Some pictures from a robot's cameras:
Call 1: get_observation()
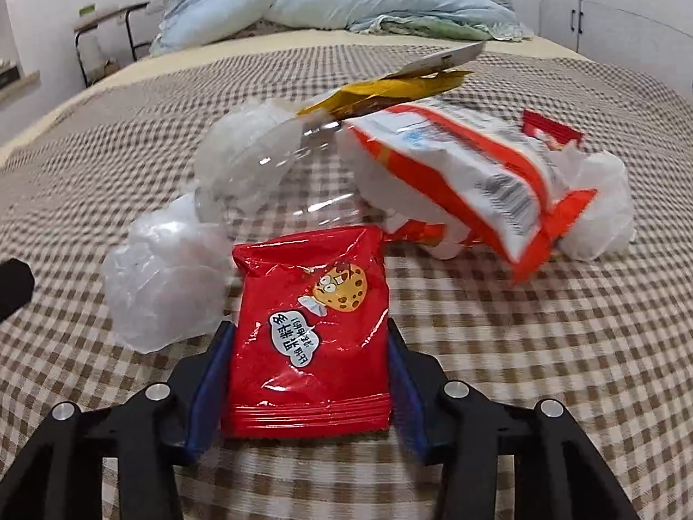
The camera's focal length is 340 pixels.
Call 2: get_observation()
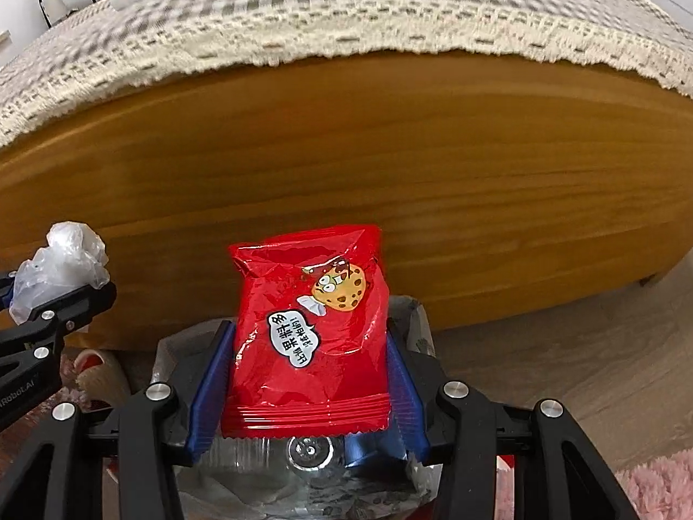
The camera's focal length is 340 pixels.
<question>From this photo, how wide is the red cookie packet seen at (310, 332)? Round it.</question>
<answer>5 centimeters</answer>
